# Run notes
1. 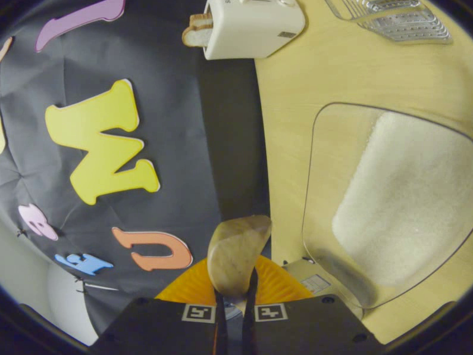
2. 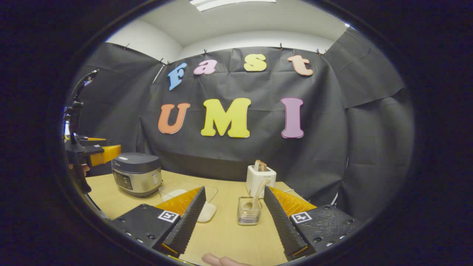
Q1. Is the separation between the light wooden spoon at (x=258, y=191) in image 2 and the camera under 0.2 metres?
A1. No

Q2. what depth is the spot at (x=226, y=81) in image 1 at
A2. That's 0.473 metres.

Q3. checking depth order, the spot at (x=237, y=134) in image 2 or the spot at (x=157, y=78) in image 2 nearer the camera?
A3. the spot at (x=237, y=134) in image 2

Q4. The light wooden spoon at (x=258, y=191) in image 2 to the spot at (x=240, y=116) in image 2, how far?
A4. The distance is about 0.578 metres.

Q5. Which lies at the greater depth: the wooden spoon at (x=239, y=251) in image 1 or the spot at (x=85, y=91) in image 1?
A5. The spot at (x=85, y=91) in image 1 sits farther back.

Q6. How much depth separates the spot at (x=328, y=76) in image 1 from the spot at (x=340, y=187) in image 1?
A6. Something like 0.058 metres.

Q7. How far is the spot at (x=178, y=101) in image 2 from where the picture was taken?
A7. Depth: 0.935 metres.

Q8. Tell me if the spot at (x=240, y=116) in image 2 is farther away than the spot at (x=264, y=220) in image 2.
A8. Yes

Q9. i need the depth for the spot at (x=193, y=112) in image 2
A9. Around 0.890 metres.

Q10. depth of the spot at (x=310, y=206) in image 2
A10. Close to 0.079 metres.

